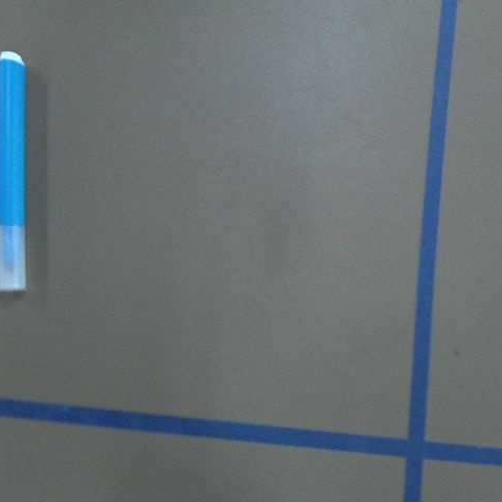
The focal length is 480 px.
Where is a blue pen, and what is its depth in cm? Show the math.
Pixel: (12, 70)
Endpoints: (10, 52), (10, 290)
Apparent size = 290 - 52 = 238 px
Real size ≈ 13.0 cm
Depth = focal length · real size / apparent size = 480 · 13.0 / 238 = 26.2 cm
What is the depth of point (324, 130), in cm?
26.2
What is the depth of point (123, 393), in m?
0.247
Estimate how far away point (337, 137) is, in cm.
26.2
